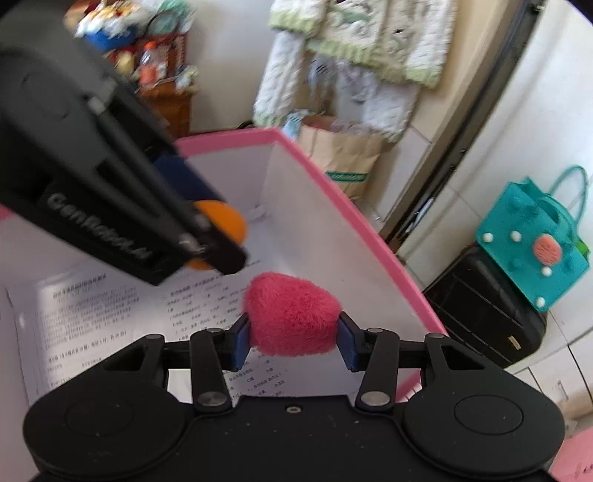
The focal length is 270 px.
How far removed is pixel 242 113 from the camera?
53.13 inches

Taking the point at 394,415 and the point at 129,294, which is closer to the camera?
the point at 394,415

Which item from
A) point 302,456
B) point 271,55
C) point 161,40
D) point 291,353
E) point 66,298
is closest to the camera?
point 302,456

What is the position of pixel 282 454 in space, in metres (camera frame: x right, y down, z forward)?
(-0.002, 0.035, 0.040)

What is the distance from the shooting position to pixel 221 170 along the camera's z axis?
0.218m

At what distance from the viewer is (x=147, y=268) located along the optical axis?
0.244ft

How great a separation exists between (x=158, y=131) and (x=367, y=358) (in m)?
0.143

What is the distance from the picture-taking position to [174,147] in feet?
0.423

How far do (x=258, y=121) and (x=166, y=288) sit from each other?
0.780 metres

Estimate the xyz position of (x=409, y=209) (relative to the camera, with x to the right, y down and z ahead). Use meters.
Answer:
(0.337, -0.138, 0.740)

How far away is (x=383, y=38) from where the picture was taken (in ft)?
1.944

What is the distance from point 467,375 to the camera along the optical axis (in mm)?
58

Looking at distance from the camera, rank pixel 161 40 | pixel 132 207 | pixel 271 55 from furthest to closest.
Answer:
pixel 161 40, pixel 271 55, pixel 132 207

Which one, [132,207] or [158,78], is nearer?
[132,207]

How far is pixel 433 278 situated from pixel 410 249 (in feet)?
0.492

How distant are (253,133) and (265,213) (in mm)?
90

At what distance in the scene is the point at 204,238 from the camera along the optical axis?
104 millimetres

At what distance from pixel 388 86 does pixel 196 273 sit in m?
0.990

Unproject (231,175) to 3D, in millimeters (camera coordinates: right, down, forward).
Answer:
(-53, -70, 227)

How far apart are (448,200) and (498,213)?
1.001 ft

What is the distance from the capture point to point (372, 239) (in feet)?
0.545

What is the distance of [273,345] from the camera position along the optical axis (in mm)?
133

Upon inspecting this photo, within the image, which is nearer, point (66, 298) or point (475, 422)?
point (475, 422)
